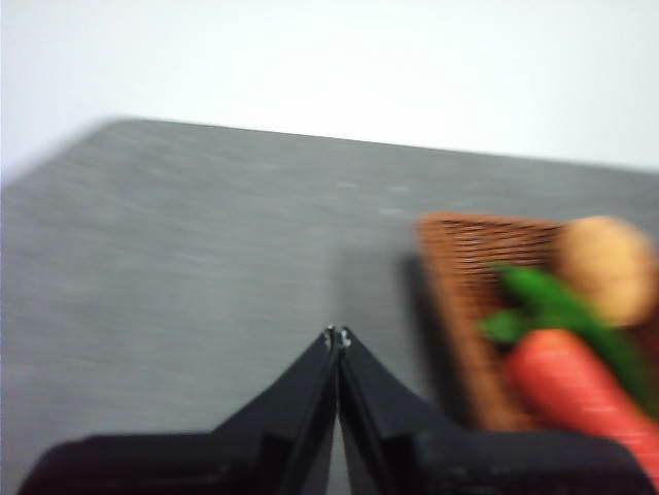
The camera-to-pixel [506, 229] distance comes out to 39.8 centimetres.
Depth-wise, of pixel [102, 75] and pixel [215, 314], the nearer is pixel [215, 314].
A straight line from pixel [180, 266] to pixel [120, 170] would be 21.7 centimetres long.
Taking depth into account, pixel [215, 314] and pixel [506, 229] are 24.7 centimetres apart.
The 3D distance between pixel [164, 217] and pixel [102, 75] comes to 37.6 centimetres.
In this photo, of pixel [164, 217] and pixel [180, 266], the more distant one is pixel [164, 217].
